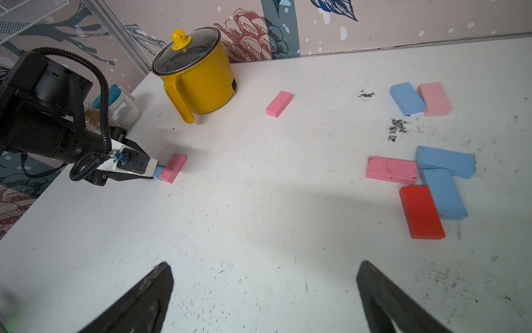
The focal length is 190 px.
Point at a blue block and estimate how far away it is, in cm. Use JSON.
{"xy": [436, 178], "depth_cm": 24.6}
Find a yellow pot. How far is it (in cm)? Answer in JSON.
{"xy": [191, 65], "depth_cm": 37.7}
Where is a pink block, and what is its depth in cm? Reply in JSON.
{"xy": [385, 169], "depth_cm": 27.0}
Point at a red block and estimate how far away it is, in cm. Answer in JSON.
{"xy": [425, 227], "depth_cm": 22.3}
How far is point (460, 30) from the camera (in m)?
0.39
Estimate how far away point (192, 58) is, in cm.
38.4
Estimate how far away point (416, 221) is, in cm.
23.0
